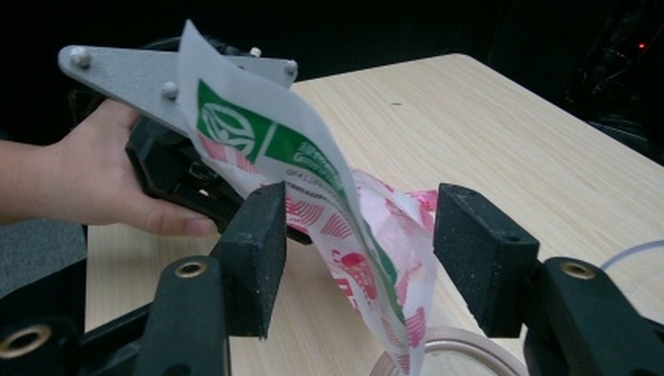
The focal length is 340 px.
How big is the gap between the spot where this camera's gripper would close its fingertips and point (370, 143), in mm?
302

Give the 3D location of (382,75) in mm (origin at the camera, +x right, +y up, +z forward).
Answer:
(82, 176, 530)

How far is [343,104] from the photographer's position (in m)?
0.465

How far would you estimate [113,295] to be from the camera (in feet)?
0.843

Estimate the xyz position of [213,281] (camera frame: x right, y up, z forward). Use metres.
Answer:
(-0.022, -0.017, 0.063)

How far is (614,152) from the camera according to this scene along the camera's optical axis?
0.413 m

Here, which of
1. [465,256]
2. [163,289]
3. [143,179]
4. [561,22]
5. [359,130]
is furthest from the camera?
[561,22]

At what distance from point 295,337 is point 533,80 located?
5.216 ft

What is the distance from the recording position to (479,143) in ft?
1.359

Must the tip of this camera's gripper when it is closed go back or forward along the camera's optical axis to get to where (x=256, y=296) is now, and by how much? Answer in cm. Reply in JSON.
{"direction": "back", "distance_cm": 4.1}

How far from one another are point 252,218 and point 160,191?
0.121m

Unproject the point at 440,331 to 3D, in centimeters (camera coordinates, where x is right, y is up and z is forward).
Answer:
(5.0, -6.5, 15.3)

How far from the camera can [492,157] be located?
0.395 m

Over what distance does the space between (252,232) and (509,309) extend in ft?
0.194

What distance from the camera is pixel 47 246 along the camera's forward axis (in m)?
1.080

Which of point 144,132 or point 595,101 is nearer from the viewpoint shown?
point 144,132

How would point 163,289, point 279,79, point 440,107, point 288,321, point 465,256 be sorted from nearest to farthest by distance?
point 163,289 → point 465,256 → point 279,79 → point 288,321 → point 440,107

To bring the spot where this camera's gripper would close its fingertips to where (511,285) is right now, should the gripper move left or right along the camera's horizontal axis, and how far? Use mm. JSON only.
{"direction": "right", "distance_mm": 30}

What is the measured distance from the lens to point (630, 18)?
1.438m

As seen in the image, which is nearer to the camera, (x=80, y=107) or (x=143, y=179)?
(x=143, y=179)

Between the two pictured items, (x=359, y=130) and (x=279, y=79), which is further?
(x=359, y=130)

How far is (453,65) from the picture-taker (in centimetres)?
57.2

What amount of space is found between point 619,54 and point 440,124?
1.668 metres

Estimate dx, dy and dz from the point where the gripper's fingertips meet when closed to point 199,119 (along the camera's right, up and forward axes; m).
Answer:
(-0.053, 0.031, 0.001)

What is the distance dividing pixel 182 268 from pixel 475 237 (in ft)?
0.215

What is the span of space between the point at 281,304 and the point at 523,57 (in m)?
1.558

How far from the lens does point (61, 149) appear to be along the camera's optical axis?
0.197 m
